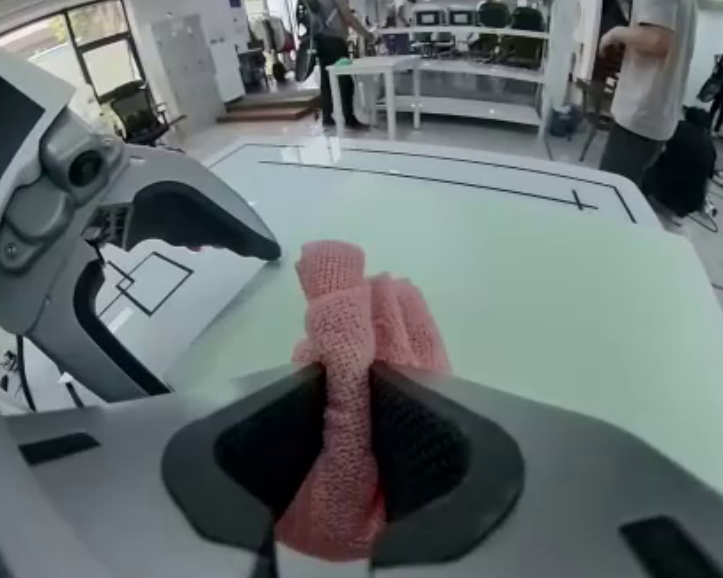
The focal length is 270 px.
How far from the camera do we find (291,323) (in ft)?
0.717

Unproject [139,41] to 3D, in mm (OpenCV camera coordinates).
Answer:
(-3111, -3237, 2011)

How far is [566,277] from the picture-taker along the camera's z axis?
0.715 ft

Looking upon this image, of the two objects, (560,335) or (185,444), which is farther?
(560,335)

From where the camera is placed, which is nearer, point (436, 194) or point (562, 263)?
point (562, 263)

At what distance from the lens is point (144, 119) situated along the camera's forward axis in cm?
239.6

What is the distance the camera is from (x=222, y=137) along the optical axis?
297.8cm

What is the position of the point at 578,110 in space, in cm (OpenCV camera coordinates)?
(231.2, -171.5, 196.8)

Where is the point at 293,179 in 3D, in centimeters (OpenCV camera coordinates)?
(-10.3, -16.2, 37.3)

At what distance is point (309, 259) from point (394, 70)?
7.394ft

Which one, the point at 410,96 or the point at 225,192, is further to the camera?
the point at 410,96

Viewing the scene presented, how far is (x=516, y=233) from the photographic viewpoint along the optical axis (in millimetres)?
260

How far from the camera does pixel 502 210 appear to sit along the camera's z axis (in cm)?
28.5

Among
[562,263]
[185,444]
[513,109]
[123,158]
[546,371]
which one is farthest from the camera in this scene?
[513,109]

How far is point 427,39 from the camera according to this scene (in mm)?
2285

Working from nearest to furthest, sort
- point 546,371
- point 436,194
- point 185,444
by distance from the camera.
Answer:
point 185,444, point 546,371, point 436,194

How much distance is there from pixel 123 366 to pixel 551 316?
278 mm

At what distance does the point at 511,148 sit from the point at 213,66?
4.465 m

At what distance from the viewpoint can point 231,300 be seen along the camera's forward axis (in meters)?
0.238

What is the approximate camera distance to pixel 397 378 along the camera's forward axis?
0.097 m

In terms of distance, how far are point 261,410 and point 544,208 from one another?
0.348 m

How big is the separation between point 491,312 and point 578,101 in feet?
12.252

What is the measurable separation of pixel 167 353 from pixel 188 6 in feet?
16.747
